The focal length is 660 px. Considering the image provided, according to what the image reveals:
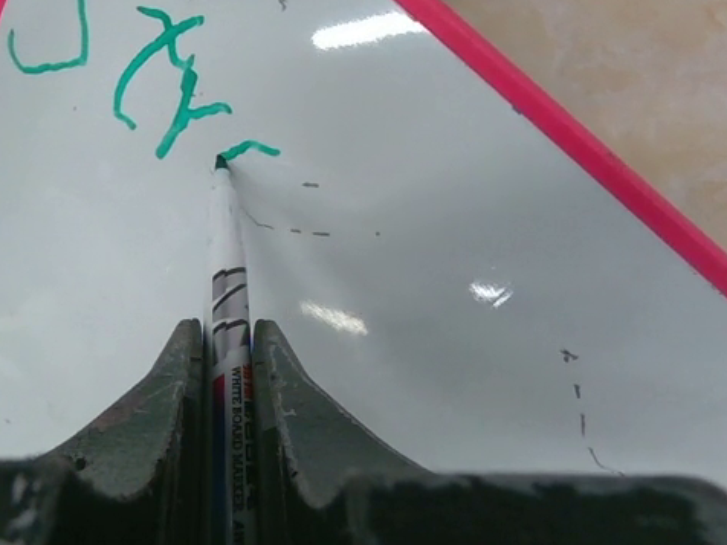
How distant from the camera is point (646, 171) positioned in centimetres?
37.9

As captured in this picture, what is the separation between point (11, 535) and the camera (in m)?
0.03

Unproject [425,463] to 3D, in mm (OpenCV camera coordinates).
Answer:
(16, 53, 191)

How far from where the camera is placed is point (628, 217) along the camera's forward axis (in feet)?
0.48

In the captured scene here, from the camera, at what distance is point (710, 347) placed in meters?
0.15

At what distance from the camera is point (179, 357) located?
0.359 feet

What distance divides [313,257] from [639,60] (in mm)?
283

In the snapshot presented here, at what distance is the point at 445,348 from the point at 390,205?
40 millimetres

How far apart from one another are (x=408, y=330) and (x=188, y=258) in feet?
0.23

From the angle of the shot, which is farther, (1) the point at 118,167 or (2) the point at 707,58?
(2) the point at 707,58

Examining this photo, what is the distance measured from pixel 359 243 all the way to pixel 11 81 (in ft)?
0.40

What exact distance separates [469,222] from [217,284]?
60mm

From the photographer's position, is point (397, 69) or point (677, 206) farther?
point (677, 206)

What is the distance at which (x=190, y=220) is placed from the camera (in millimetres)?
187

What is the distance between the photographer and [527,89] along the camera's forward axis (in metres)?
0.14

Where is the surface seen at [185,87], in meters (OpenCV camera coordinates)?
(-0.047, -0.049, 0.169)

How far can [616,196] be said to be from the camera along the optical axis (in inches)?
5.73

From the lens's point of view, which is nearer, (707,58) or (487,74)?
(487,74)

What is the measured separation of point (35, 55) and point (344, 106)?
3.92 inches

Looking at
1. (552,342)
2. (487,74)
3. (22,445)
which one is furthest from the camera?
(22,445)

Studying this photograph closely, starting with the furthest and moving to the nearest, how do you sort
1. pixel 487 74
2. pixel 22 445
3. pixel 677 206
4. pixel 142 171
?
pixel 677 206
pixel 22 445
pixel 142 171
pixel 487 74

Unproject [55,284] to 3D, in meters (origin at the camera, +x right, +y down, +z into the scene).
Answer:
(-0.109, 0.005, 0.220)

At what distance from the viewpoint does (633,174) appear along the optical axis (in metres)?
0.15
